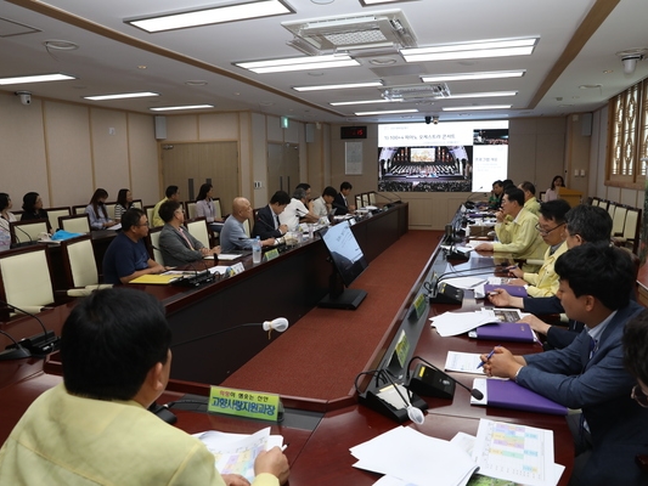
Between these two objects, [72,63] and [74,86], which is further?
[74,86]

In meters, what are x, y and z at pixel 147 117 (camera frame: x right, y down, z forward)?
(-3.36, -2.40, 9.33)

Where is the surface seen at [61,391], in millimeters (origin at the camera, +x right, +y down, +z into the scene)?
(-458, 260, 855)

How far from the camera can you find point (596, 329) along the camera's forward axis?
160 cm

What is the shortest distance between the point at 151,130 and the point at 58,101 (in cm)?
217

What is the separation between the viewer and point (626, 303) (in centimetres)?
154

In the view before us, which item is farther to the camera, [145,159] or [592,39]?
[145,159]

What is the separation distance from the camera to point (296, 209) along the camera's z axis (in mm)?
6796

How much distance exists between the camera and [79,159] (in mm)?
7835

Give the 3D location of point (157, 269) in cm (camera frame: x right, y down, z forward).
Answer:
(-119, 19, 349)

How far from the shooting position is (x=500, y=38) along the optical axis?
14.1ft

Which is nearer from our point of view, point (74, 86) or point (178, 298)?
point (178, 298)

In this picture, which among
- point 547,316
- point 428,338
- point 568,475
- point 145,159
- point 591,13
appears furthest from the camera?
point 145,159

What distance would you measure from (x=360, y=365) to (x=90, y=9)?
3113mm

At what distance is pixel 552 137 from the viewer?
10.8m

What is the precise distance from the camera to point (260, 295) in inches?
143

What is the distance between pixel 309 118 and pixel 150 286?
8.27 metres

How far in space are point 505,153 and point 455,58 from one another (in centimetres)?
669

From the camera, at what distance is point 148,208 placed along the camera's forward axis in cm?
770

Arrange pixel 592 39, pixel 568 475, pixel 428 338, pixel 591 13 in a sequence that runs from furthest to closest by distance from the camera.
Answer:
pixel 592 39, pixel 591 13, pixel 428 338, pixel 568 475

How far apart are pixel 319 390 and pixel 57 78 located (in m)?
4.90

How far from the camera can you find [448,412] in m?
1.44

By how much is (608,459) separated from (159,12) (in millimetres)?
3613
